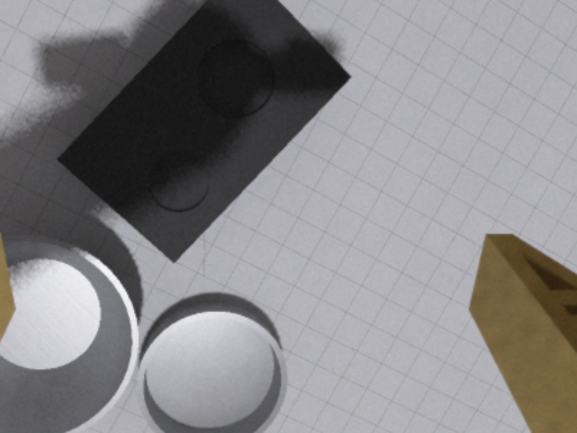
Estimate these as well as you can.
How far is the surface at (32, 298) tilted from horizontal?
0 deg
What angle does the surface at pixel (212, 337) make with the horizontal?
0 deg
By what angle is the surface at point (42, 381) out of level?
53 deg
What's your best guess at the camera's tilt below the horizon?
73 deg
